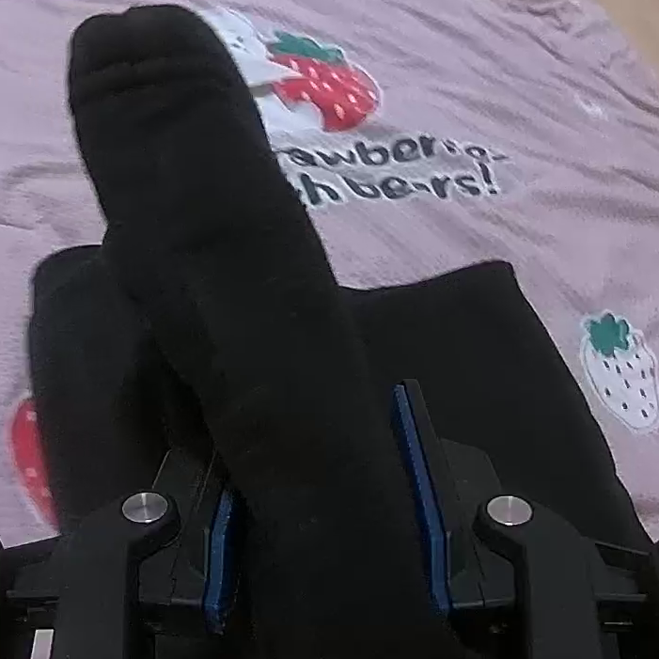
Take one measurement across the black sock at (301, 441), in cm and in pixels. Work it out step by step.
True size: about 2.8 cm
Opposite edges: (229, 469), (387, 408)
Apparent size = sqrt((387 - 229)^2 + (469 - 408)^2) = 169 px
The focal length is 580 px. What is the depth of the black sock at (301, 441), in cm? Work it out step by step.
Depth = focal length * true size / apparent size = 580 * 2.8 / 169 = 9.6 cm
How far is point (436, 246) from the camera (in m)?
0.319
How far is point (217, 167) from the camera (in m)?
0.105
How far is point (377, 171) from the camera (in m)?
0.345
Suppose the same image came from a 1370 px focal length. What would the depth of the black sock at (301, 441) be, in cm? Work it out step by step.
Depth = focal length * true size / apparent size = 1370 * 2.8 / 169 = 22.7 cm
